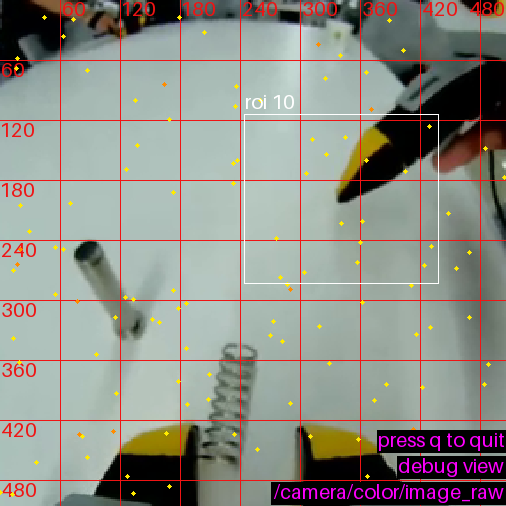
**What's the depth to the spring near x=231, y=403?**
around 12.8 cm

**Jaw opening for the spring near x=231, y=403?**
around 1.7 cm

